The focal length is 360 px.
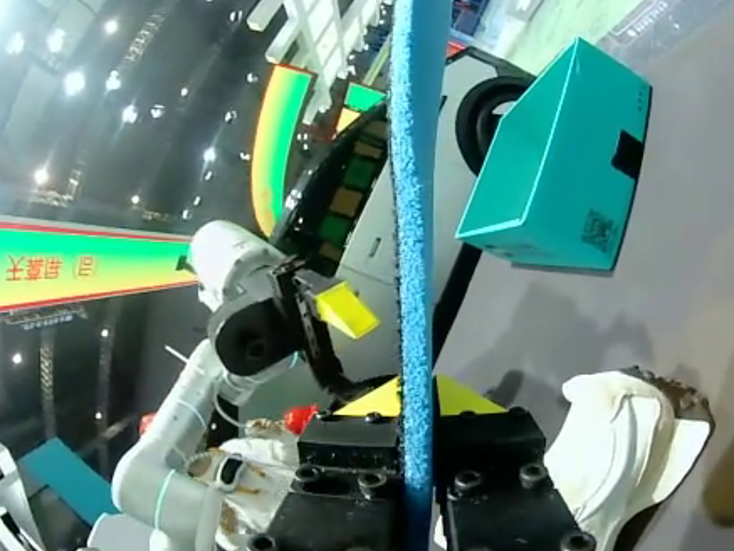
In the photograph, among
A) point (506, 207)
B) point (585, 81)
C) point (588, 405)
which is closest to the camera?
point (588, 405)

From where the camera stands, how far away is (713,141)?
21.3cm

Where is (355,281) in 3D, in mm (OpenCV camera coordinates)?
(-89, 43, 2675)

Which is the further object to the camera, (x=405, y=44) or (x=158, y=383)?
(x=158, y=383)

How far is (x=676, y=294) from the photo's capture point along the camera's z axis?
23.9cm

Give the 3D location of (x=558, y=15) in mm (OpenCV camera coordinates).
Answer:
(2267, -3239, 3079)

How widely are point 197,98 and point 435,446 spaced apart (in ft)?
23.242

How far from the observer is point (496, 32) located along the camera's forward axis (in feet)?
16.254

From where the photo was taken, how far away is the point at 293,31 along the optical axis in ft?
19.690

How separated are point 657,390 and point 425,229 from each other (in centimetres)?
22.9

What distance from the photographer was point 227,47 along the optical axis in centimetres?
543.6

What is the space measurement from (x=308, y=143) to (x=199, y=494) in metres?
6.680

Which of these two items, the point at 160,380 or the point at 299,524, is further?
the point at 160,380

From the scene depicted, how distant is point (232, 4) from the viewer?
4953 mm

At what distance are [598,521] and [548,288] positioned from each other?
41.8 cm

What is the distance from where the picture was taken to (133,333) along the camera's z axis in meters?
5.802

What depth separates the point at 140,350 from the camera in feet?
19.298

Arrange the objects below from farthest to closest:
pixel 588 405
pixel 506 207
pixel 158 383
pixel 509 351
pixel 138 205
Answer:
1. pixel 158 383
2. pixel 138 205
3. pixel 506 207
4. pixel 509 351
5. pixel 588 405

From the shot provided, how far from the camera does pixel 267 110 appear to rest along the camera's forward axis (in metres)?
6.282

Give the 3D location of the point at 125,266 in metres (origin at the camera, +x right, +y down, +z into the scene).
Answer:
(-4.344, -0.070, 5.293)

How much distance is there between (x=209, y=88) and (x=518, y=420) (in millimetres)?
7206

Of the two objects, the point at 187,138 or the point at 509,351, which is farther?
the point at 187,138

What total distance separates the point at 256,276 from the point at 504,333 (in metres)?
0.466
